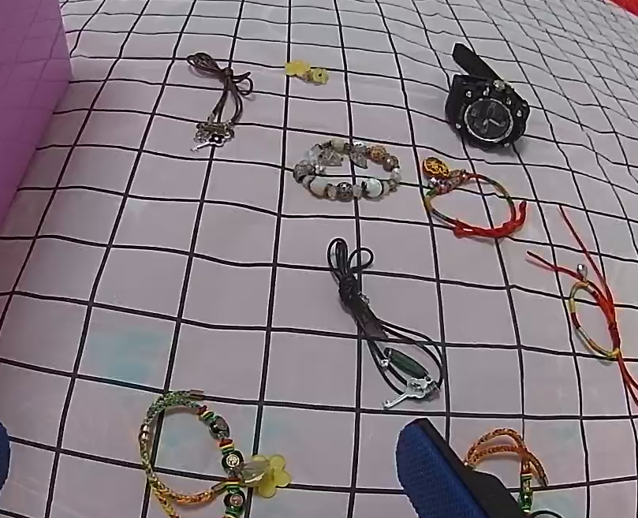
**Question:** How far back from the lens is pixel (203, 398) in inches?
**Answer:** 8.7 inches.

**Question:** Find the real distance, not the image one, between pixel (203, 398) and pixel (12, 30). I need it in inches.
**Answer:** 9.2 inches.

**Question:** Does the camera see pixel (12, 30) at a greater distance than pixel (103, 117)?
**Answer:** No.

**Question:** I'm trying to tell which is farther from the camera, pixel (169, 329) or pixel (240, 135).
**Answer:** Pixel (240, 135).

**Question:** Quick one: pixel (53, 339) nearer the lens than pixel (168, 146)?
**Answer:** Yes.

